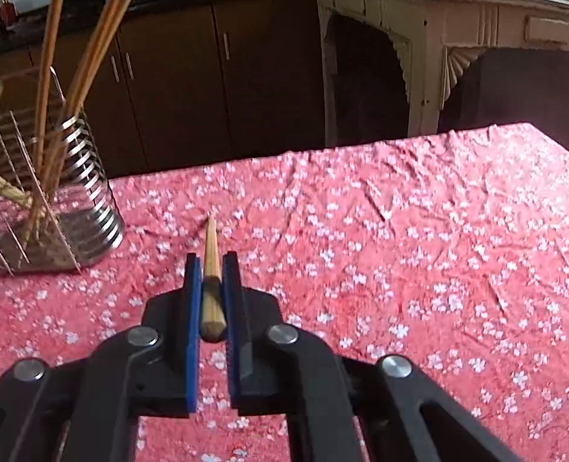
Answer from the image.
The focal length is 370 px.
> Any idea how far the spot at (259, 383) is from the spot at (136, 256)? Use meters.
Approx. 0.266 metres
> How far away does the spot at (162, 389) sit from the point where this was shot? Use meters.
Approx. 0.067 metres
> Can you tell me whether the spot at (136, 256) or the spot at (87, 36) is closer to the camera?
The spot at (136, 256)
> how much deeper in the frame is the spot at (444, 9) than the spot at (399, 231)
Use meters.
Approx. 0.231 metres
> Does the spot at (61, 376) lie beyond 0.1 metres of the camera? (yes/no)
No
